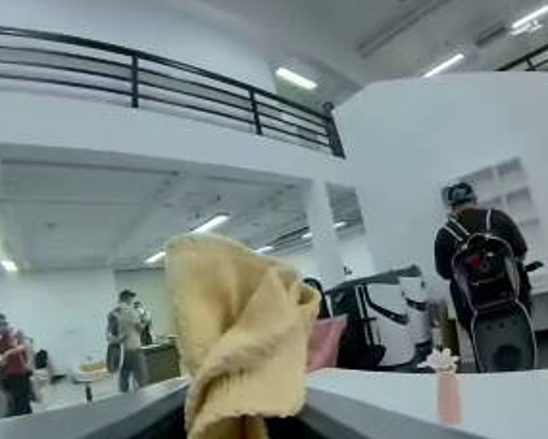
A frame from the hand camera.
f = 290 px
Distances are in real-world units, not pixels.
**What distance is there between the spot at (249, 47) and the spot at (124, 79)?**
Roughly 246 centimeters

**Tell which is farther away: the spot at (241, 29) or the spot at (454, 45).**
The spot at (454, 45)

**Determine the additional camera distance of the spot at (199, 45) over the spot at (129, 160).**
Roughly 117 centimeters

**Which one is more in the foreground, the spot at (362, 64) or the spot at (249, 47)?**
The spot at (249, 47)

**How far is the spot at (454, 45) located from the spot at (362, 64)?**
Roughly 255 centimeters

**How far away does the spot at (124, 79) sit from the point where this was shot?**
Roughly 236 centimeters

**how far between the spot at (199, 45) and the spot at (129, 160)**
Roughly 216 centimeters

